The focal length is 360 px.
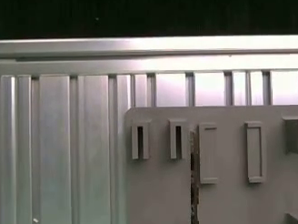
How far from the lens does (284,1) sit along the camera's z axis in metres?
1.143

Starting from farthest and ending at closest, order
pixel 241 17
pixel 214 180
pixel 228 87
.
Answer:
pixel 241 17 → pixel 228 87 → pixel 214 180

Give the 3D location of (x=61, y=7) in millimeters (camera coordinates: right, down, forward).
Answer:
(-278, -332, 1165)

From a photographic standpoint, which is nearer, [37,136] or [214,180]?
[214,180]

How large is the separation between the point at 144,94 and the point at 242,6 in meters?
0.896

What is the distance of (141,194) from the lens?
0.360 m

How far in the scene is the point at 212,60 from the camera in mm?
367

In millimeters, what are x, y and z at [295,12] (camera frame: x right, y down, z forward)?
(479, -325, 1141)

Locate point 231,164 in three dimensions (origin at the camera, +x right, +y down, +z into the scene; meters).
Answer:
(0.082, 0.052, 0.356)

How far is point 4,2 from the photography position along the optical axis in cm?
117.2

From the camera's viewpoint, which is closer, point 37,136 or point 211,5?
point 37,136

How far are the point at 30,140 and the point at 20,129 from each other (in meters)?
0.015

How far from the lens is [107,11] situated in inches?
45.65

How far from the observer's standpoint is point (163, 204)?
14.12 inches

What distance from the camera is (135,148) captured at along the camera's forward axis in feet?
1.108

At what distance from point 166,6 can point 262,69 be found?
2.765 ft

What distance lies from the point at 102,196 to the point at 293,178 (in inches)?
7.61

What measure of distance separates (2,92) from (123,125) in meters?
0.127

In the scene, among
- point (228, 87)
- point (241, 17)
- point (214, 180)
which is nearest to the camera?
point (214, 180)

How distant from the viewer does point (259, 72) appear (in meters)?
0.365

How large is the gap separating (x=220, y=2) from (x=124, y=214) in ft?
3.086

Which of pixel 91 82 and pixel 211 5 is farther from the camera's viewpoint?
pixel 211 5

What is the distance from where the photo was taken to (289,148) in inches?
13.59
